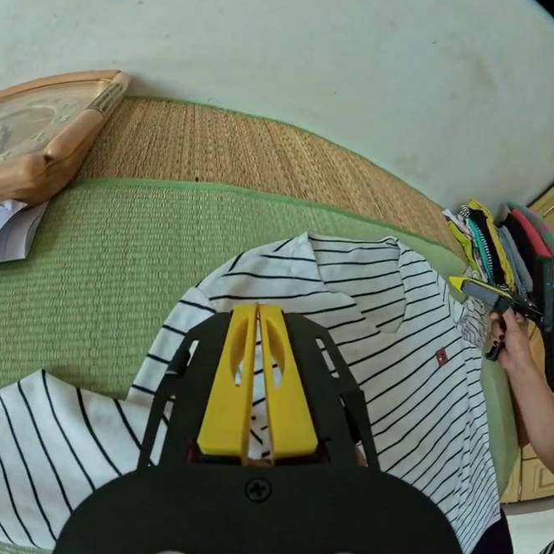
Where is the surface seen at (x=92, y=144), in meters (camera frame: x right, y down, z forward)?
(-0.275, -0.220, 0.263)

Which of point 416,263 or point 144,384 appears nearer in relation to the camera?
point 144,384

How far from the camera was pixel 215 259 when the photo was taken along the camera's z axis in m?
0.257

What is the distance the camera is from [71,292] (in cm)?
16.9

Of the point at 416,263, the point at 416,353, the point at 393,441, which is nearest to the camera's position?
the point at 393,441

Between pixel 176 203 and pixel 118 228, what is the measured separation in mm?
81

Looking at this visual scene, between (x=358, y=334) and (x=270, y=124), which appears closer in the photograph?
(x=358, y=334)

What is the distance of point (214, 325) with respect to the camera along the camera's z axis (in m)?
0.101

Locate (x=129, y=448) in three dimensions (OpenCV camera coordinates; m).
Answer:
(-0.110, 0.124, 0.119)

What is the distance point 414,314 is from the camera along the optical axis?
375 mm

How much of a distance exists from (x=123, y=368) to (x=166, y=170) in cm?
27.4

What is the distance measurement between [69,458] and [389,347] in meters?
0.385

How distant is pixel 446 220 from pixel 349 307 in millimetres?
946

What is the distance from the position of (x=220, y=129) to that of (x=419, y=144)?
66.2cm

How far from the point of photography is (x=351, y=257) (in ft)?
1.174

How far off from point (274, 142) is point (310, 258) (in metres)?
0.321

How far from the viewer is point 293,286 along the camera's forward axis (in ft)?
0.912

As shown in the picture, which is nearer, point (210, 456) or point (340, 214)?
point (210, 456)

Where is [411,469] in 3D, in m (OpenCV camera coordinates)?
(0.195, 0.253, 0.219)

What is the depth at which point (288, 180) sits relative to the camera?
16.16 inches

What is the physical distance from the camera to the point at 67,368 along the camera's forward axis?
0.137m

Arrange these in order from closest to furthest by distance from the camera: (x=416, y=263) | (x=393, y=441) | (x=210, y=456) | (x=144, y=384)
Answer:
(x=210, y=456)
(x=144, y=384)
(x=393, y=441)
(x=416, y=263)

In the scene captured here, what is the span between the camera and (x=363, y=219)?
0.458 meters
